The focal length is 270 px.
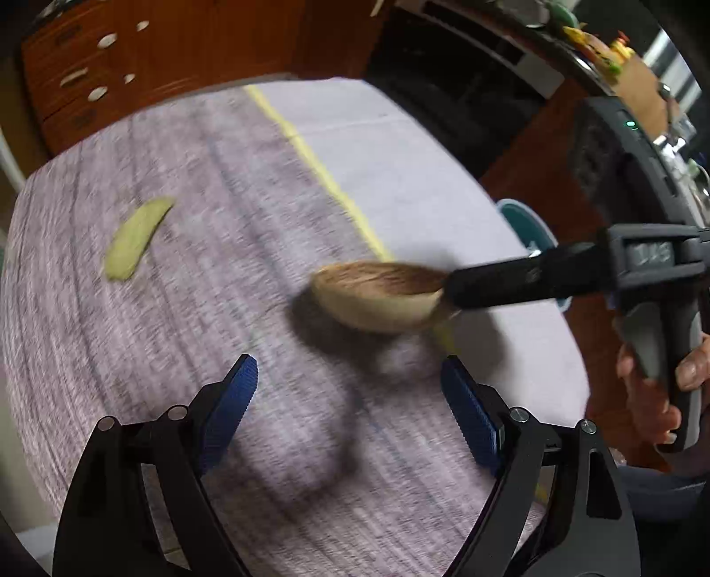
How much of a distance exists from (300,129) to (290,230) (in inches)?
5.67

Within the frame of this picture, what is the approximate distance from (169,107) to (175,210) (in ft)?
0.63

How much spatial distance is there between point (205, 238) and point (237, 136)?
133mm

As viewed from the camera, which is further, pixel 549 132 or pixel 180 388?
pixel 549 132

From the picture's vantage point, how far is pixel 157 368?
140 millimetres

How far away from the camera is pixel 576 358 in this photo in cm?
25.5

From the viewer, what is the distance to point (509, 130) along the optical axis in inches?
21.63

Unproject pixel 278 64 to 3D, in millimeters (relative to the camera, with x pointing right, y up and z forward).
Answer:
(-345, 1138, 1001)

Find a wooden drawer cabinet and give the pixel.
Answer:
(111, 67)

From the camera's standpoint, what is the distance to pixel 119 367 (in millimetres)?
130

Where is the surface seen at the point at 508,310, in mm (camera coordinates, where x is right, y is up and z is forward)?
(166, -22, 243)

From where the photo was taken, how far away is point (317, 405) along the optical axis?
0.16 metres

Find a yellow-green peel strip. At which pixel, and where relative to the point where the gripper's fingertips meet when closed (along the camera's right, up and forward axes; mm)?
(138, 238), offset (-158, 73, 29)

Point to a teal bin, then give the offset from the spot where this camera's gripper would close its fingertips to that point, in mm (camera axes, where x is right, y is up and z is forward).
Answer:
(528, 227), offset (384, 164, 340)

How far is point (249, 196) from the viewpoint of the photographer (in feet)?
0.69

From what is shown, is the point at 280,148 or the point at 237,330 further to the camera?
the point at 280,148

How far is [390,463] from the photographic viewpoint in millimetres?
157

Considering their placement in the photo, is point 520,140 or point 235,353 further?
point 520,140

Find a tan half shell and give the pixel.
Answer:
(382, 295)

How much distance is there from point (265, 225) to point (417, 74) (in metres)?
0.83

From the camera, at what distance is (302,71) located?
40.05 inches
